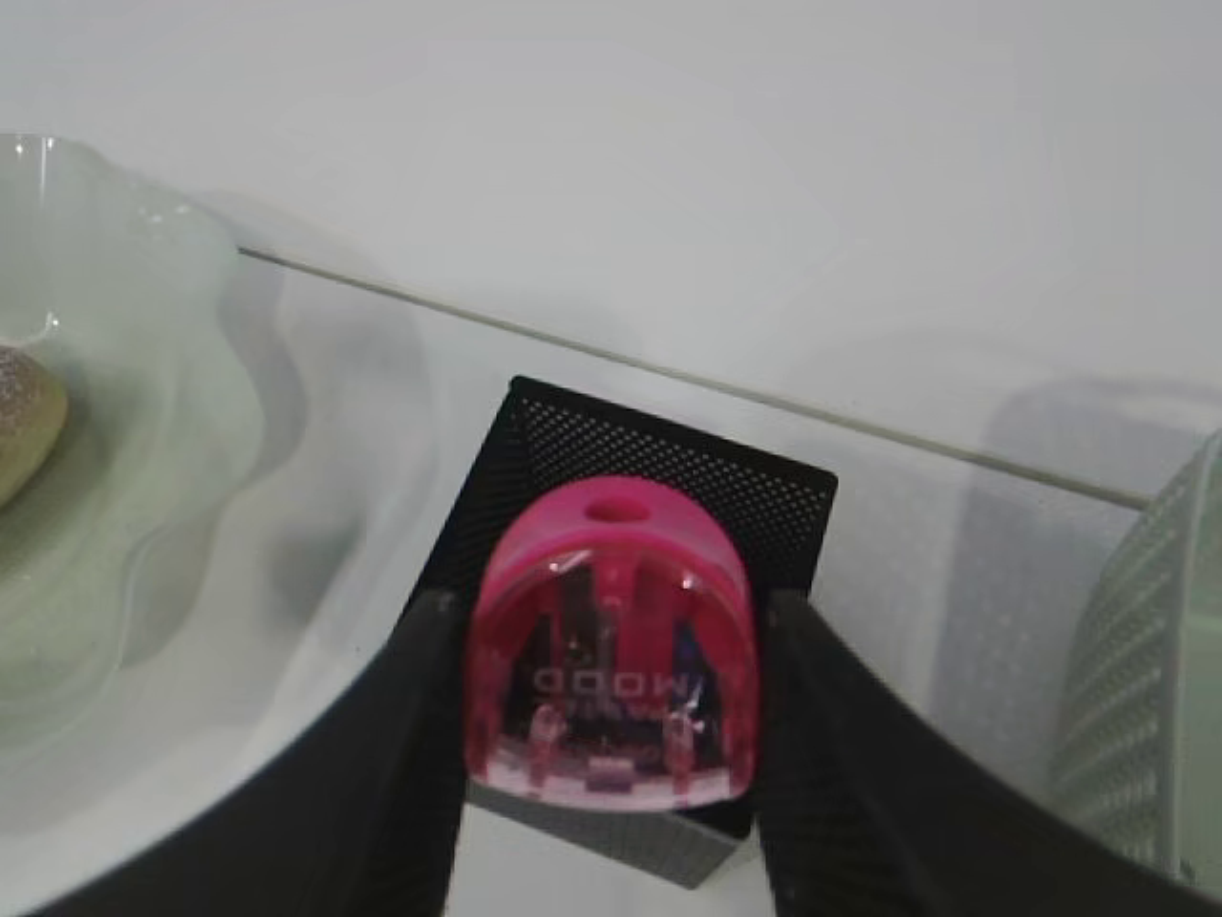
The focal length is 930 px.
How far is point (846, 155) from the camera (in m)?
0.38
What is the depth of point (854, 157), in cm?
38.1
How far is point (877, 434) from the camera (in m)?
0.32
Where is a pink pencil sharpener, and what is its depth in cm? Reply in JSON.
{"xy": [613, 677], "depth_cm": 11.2}
